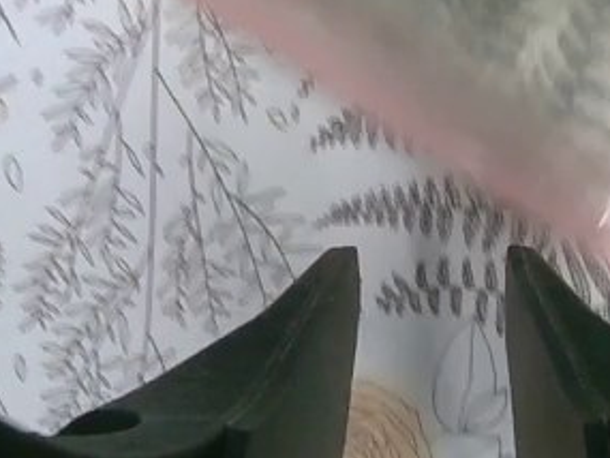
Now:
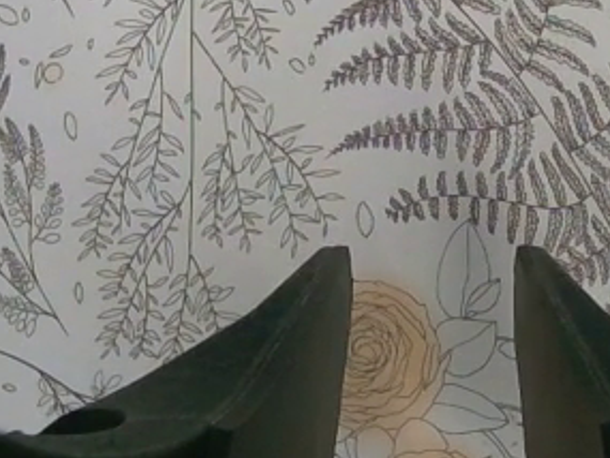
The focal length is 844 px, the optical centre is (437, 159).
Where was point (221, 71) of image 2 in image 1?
[188, 120]
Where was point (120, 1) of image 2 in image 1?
[73, 27]
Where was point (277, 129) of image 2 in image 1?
[252, 193]
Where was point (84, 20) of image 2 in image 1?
[30, 48]
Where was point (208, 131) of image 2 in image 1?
[172, 191]
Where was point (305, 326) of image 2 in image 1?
on the gripper
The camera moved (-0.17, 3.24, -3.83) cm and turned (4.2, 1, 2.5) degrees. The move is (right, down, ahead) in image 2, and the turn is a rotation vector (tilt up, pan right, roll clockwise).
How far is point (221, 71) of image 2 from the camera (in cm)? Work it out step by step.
In image 1: (188, 120)
Lens distortion: small
Without the rotation = (188, 120) rotated by (-4.2, -1, -2.5) degrees = (172, 193)
Shift in y = 193 - 71 = 122 px
Pixels from centre = 193 - 159 = 34 px
Depth = (focal length * move down - pixels from centre * move ahead) / shift = (844 * 3.24 - 34 * (-3.83)) / 122 = (2734.56 - (-130.22)) / 122 = 2864.78 / 122 = 23.5 cm
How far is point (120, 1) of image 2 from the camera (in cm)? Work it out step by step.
In image 1: (73, 27)
Lens distortion: small
Without the rotation = (73, 27) rotated by (-4.2, -1, -2.5) degrees = (54, 105)
Shift in y = 105 - 1 = 104 px
Pixels from centre = 105 - 159 = -54 px
Depth = (focal length * move down - pixels from centre * move ahead) / shift = (844 * 3.24 - (-54) * (-3.83)) / 104 = (2734.56 - 206.82) / 104 = 2527.74 / 104 = 24.3 cm
